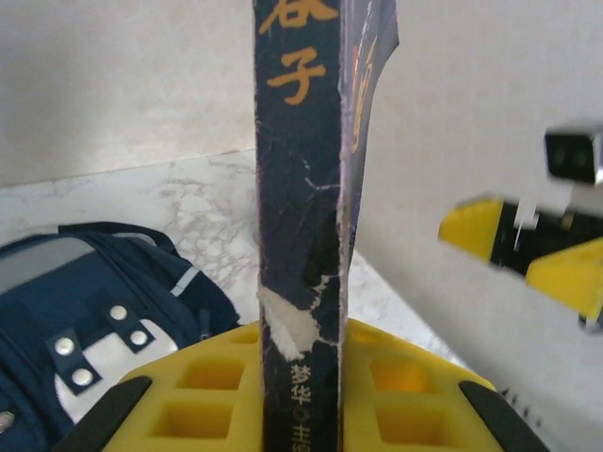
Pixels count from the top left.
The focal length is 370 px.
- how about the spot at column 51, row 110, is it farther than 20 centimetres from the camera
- yep
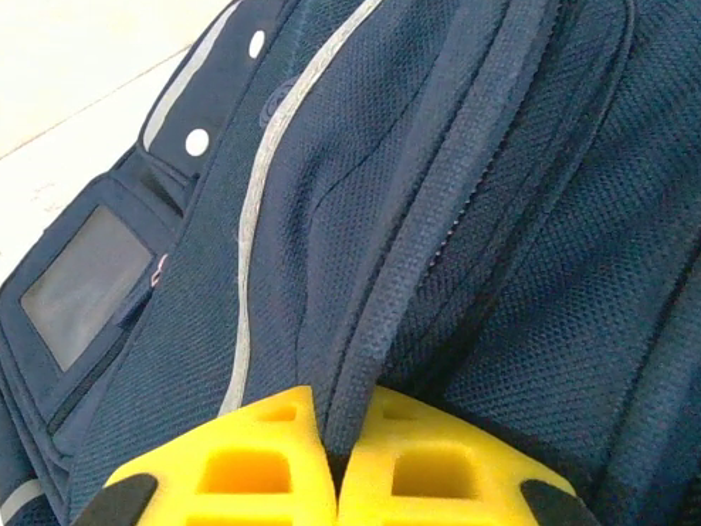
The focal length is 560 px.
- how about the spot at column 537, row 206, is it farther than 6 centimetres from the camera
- yep
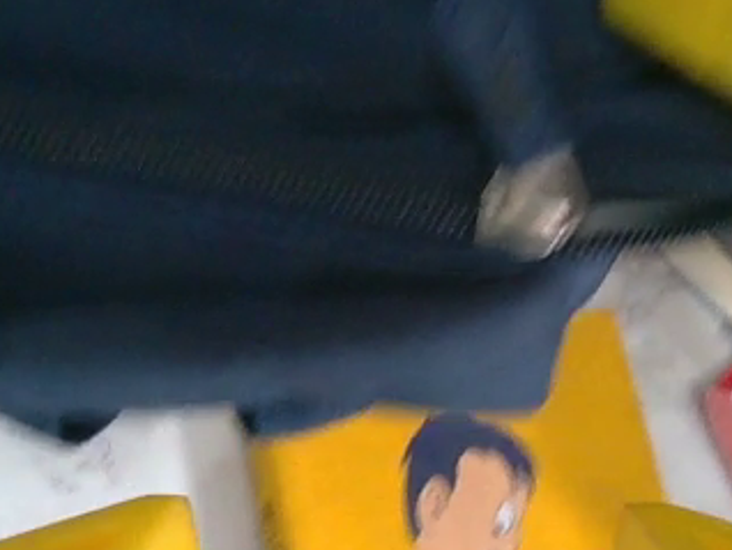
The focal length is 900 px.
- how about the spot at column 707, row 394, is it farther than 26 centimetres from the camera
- yep
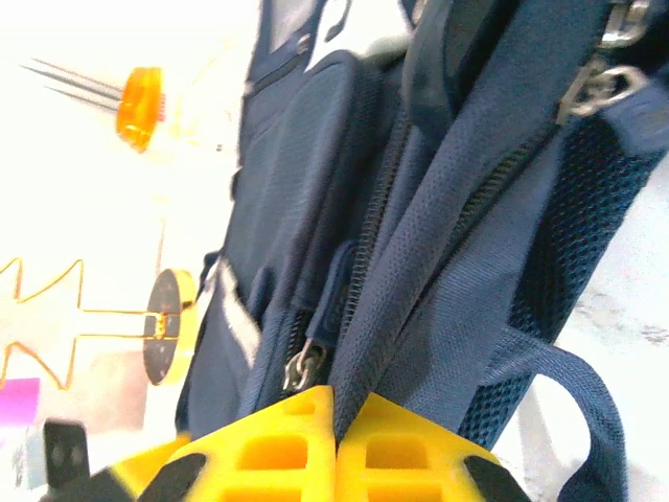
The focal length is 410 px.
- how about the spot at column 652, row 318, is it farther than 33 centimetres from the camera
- nope
